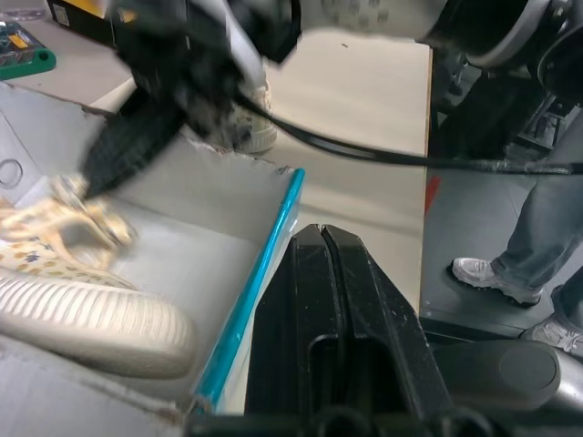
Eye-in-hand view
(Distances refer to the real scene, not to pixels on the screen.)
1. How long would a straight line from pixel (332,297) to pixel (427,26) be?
around 8.4 inches
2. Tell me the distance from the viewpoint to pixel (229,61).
around 6.7 inches
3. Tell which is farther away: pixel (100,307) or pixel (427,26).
pixel (427,26)
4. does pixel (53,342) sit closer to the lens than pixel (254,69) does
yes
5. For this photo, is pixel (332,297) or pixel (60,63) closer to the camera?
pixel (332,297)
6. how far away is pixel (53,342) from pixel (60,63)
around 17.6 inches
